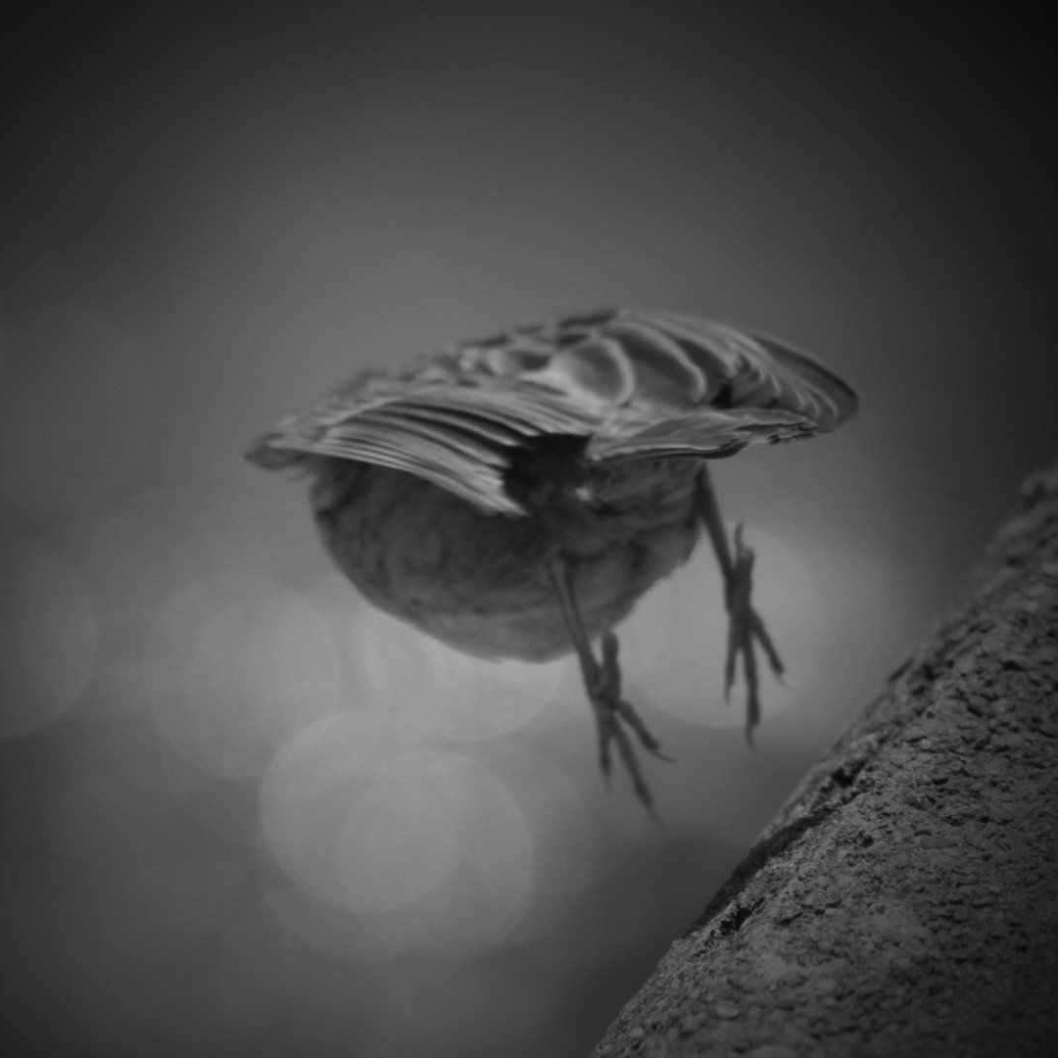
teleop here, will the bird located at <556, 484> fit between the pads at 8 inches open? Yep
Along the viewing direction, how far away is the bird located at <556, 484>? Estimated at 6.8 inches.
